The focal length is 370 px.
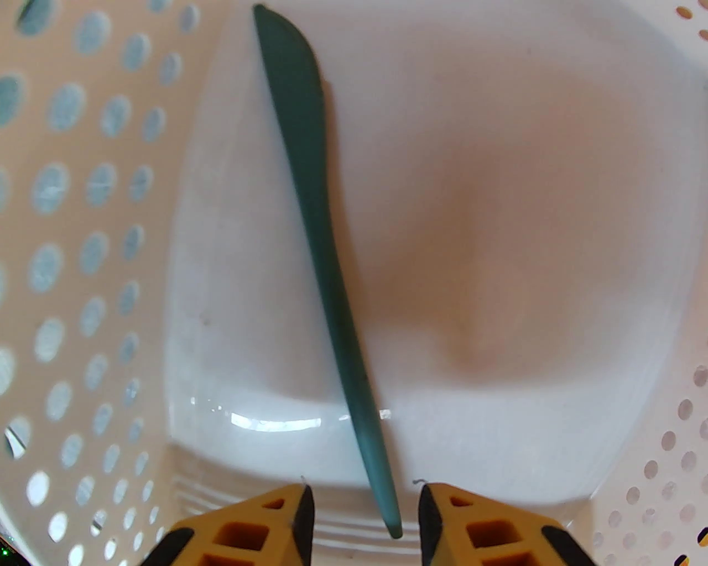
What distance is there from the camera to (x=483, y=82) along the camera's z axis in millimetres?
86

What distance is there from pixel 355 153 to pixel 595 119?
7.8 centimetres

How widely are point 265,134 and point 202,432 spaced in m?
0.10

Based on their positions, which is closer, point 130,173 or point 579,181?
point 130,173

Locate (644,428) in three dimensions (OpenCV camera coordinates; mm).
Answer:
(127, 55, 119)

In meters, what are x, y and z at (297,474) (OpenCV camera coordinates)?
(-0.023, 0.062, 0.124)

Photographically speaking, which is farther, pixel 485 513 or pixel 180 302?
pixel 180 302

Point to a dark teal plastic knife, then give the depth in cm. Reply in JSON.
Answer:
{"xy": [321, 243], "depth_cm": 9.9}

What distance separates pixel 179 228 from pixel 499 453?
13.1 cm

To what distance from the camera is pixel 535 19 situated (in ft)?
0.25

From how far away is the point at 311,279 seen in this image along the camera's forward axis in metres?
0.10

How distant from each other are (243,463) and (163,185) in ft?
0.32

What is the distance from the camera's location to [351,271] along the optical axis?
10.3 centimetres

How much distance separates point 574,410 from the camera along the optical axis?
117 millimetres

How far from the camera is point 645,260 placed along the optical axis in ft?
0.33

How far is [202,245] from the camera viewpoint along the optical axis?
9.9 centimetres

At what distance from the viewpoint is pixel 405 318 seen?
0.350 ft

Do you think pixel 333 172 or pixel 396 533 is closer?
pixel 333 172
